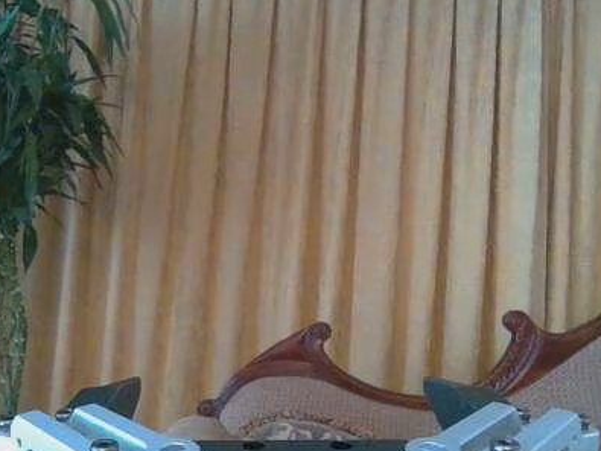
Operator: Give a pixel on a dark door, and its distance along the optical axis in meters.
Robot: I can't find the dark door in this picture.
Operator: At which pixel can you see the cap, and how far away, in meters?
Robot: I don't see any cap in this image.
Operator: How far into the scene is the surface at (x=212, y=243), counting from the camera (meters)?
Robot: 2.3 m
